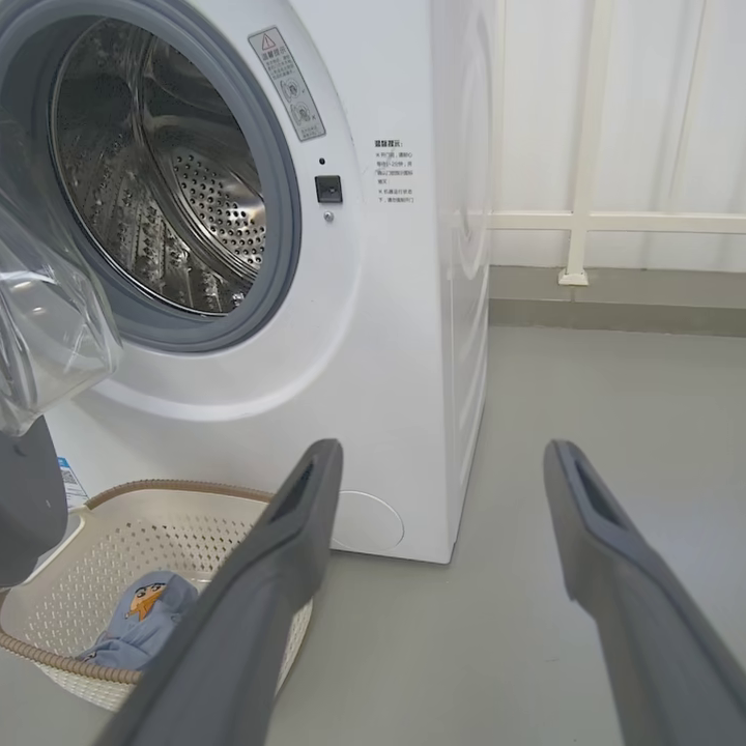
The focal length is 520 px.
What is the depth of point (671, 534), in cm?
67.0
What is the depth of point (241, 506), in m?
0.598
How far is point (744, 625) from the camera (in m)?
0.552
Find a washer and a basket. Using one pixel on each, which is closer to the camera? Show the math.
Washer: at (309, 338), depth ≈ 50.2 cm
Basket: at (162, 524), depth ≈ 62.4 cm
Compare the depths: 50.2 < 62.4
Closer to the camera: washer
